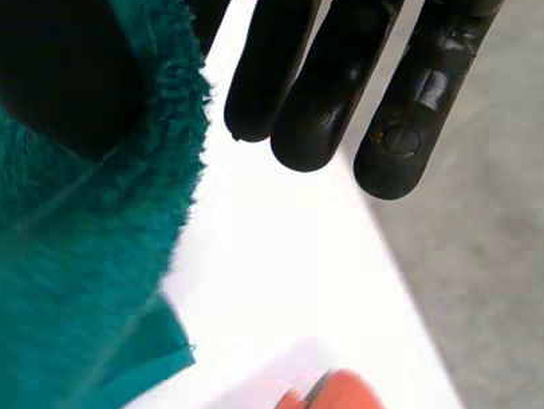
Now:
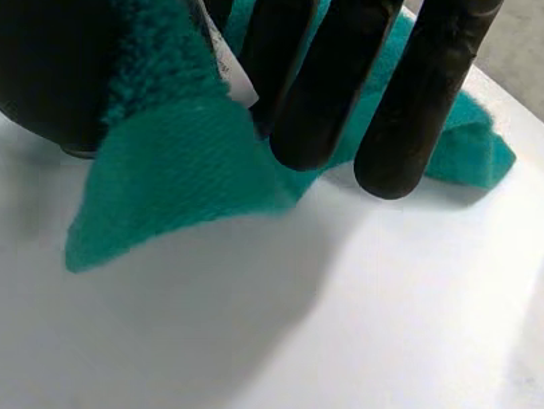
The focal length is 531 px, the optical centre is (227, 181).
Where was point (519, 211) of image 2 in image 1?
[289, 322]
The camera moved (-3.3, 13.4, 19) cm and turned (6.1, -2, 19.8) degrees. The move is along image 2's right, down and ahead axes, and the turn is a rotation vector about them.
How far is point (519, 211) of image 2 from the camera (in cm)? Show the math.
In image 1: (289, 322)
Lens distortion: small
Corrected for the turn = (289, 322) rotated by (-6.1, 2, -19.8) degrees = (366, 350)
Parallax in x = 366 - 519 = -153 px
Pixels from centre = 366 - 227 = 139 px
Depth = (focal length × move right - pixels from centre × move ahead) / parallax = (531 × (-3.3) - 139 × 19) / (-153) = (-1752.3 - 2641) / (-153) = -4393.3 / (-153) = 28.7 cm
